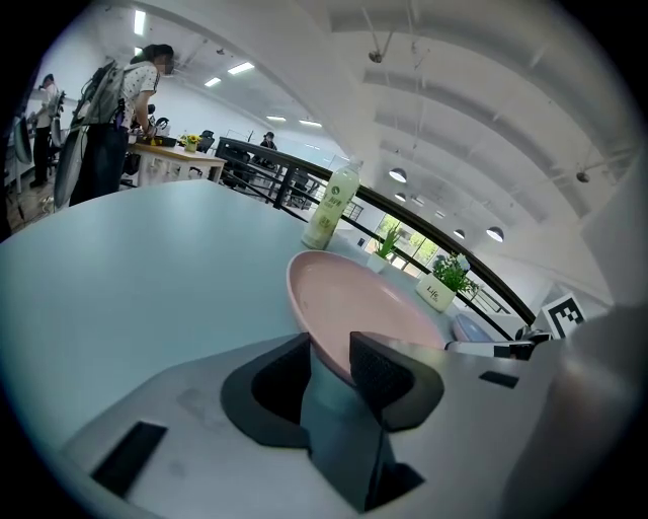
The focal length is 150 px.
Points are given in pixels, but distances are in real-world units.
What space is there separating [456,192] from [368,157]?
321.9cm

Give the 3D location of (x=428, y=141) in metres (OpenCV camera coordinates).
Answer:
(2.691, -3.123, 3.040)

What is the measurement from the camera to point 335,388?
10.8cm

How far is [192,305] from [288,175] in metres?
1.26

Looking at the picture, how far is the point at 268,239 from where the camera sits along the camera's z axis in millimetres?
280

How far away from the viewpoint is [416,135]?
3.11m

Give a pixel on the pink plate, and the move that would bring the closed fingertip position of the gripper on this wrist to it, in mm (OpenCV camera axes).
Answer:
(354, 303), offset (27, 5, 82)

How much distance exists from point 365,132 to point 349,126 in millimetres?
768

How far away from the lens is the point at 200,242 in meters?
0.18

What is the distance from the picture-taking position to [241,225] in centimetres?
27.6

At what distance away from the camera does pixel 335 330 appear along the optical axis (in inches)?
5.64

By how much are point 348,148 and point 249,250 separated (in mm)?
4843

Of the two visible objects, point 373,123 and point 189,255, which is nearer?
point 189,255

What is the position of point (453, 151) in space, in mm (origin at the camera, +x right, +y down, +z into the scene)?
(3236, -2764, 2797)

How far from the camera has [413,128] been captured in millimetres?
2952

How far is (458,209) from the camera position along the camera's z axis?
4541 millimetres

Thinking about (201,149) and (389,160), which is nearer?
(201,149)
